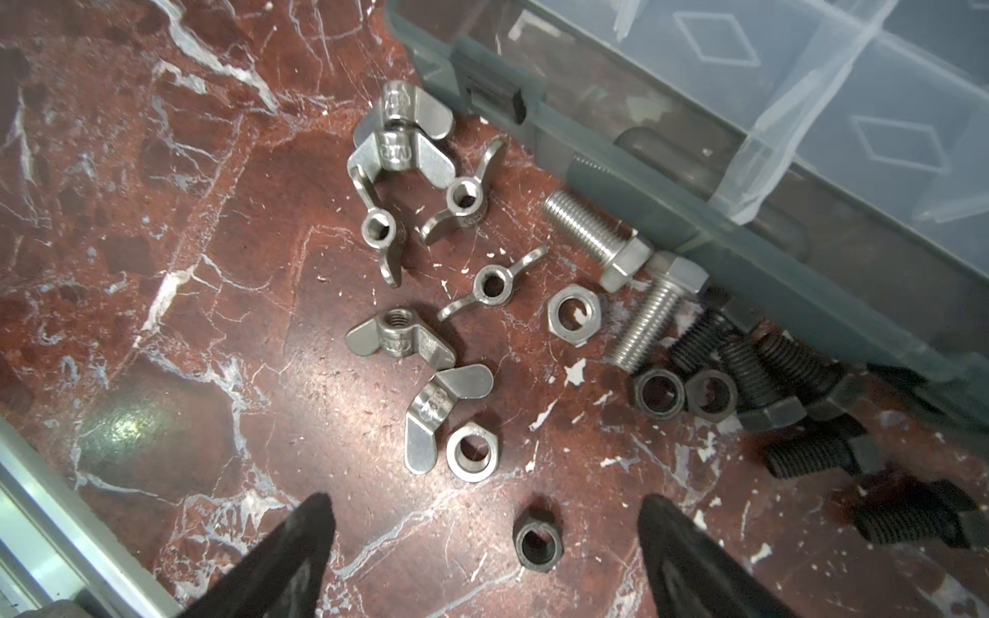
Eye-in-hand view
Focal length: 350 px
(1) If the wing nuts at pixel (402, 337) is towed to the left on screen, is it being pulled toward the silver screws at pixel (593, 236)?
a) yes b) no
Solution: b
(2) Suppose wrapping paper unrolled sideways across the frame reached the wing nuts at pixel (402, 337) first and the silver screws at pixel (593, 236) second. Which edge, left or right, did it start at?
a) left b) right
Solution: a
